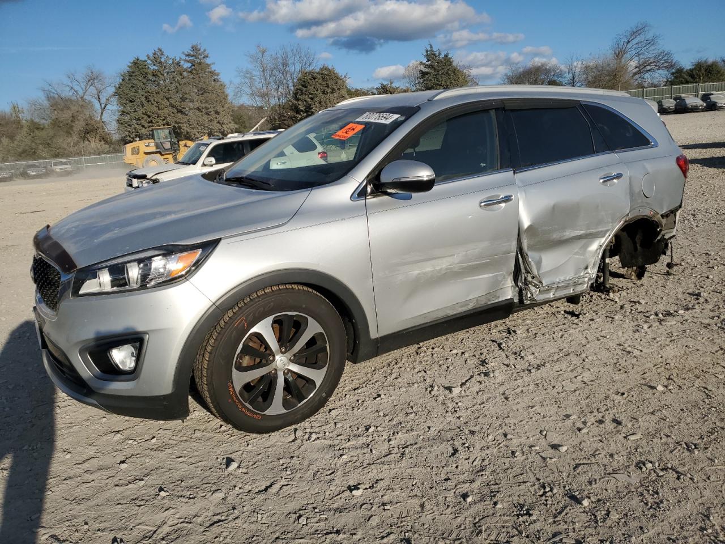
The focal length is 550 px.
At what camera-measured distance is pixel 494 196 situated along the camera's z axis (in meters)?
3.63

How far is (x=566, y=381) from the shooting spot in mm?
3572

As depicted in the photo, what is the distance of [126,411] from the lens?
109 inches

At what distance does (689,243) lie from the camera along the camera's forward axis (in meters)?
6.65

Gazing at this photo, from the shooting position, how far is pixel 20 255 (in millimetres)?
8320

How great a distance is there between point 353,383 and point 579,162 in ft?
7.72

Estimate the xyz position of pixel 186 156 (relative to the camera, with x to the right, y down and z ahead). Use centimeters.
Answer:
(-483, -317, 1501)

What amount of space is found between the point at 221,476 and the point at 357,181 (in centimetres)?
178

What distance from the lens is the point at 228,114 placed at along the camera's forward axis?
52.8 metres

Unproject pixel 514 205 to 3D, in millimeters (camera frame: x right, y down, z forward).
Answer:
(1028, -451, 3707)

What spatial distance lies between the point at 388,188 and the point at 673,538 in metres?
2.18

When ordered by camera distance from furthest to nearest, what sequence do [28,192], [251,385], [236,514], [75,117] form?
1. [75,117]
2. [28,192]
3. [251,385]
4. [236,514]

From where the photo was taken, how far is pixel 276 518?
2.48m

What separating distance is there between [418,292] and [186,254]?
1.43 metres

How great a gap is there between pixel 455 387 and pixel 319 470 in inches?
45.4

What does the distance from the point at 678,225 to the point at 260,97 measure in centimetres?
4570

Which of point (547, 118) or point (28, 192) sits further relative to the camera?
point (28, 192)

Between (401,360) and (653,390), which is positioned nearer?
(653,390)

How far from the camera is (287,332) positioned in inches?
118

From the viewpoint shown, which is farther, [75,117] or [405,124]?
[75,117]

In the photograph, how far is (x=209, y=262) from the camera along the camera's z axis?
273cm

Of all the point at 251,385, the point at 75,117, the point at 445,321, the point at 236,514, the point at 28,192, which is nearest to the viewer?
the point at 236,514

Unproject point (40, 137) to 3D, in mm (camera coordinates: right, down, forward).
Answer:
(-28758, -11964, 48812)
